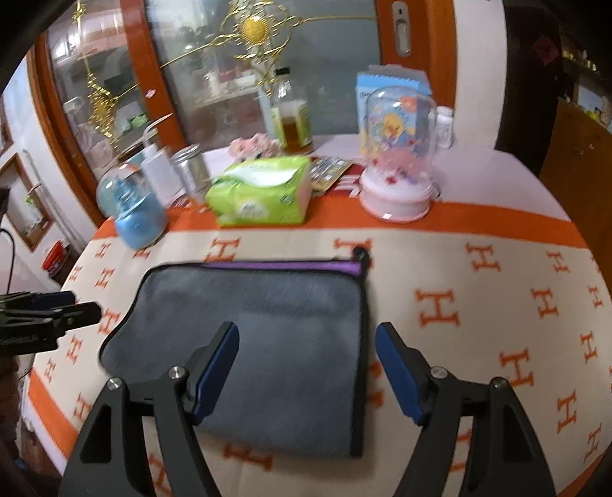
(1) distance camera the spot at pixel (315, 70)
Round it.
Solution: approximately 0.44 meters
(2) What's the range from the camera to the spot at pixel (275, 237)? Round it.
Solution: approximately 0.31 meters
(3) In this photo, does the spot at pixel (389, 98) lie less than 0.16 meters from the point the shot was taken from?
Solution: no
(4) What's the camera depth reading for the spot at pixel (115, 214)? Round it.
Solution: approximately 0.29 meters
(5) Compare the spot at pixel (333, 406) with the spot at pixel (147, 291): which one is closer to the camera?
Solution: the spot at pixel (333, 406)
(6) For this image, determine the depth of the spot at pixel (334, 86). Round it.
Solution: approximately 0.47 meters
